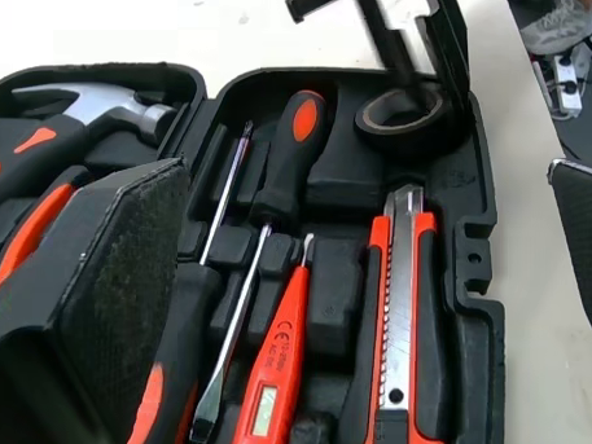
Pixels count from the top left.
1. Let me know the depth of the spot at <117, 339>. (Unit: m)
0.070 m
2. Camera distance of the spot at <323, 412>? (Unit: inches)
7.2 in
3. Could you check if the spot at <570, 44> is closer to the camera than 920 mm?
nope
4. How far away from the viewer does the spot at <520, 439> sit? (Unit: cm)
17.5 cm
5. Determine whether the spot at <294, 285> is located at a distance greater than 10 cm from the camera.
yep
